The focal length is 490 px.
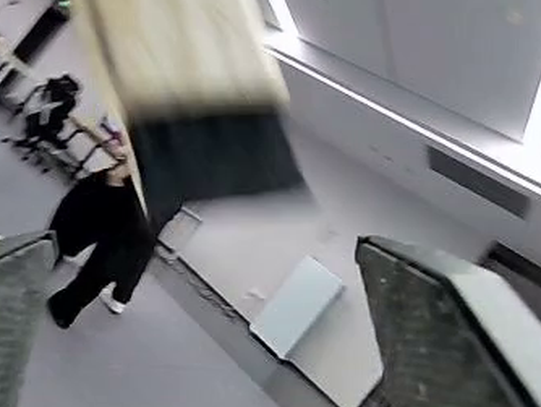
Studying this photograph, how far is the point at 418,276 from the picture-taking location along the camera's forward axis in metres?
0.078

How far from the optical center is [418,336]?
0.077 meters

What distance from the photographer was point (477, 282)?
0.073m

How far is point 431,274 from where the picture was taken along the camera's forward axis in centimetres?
7.5

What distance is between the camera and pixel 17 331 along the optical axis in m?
0.080

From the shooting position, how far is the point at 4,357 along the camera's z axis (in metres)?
0.075

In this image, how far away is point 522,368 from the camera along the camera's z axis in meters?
0.059

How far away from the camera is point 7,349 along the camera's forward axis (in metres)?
0.076

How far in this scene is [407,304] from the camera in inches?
3.18
